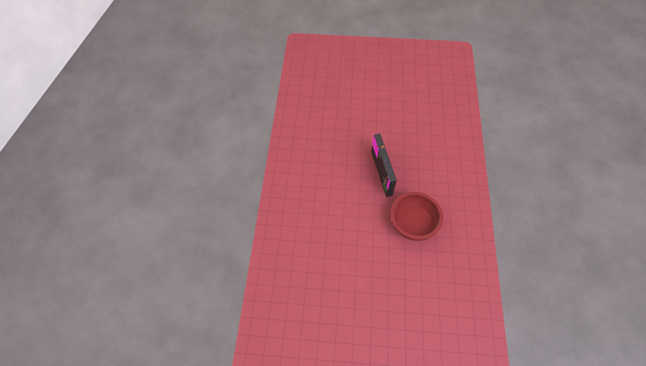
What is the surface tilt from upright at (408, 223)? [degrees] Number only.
90
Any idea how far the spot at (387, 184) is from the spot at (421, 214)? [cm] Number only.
5.7
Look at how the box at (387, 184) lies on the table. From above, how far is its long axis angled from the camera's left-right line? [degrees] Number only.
77
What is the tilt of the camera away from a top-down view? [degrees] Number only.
30
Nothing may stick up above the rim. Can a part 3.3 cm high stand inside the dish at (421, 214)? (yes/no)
no
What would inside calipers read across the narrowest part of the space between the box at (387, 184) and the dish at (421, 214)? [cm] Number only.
1.2
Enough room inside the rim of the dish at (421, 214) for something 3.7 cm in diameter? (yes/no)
yes
